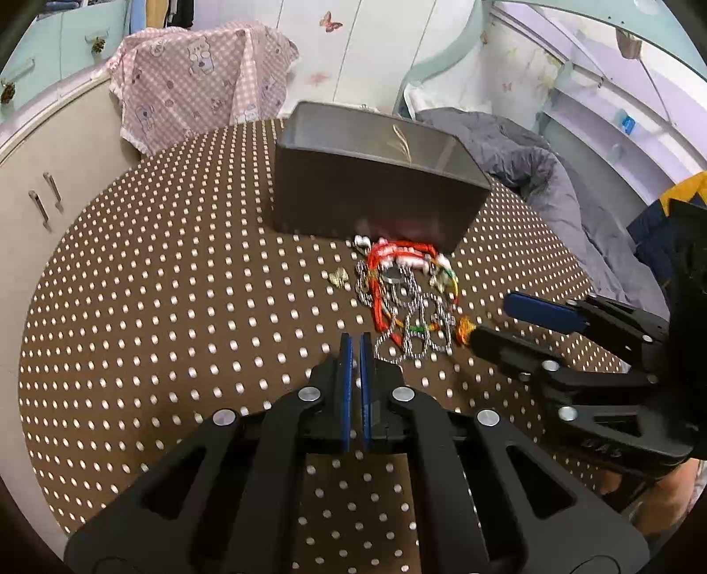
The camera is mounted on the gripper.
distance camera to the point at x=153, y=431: 3.4 inches
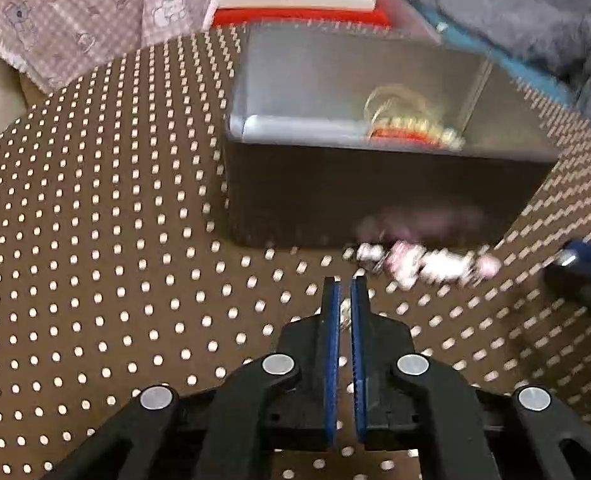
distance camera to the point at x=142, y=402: 2.8 inches
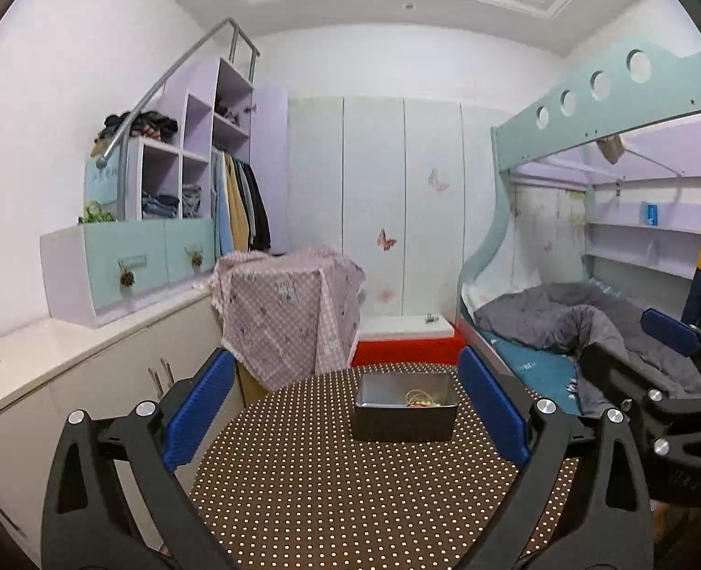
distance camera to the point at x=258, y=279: 43.0 inches
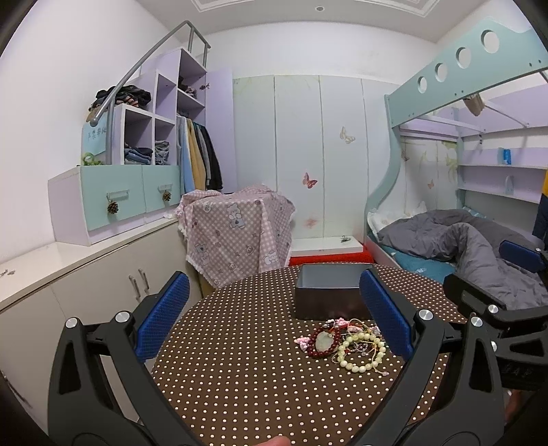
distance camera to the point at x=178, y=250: 39.7 inches
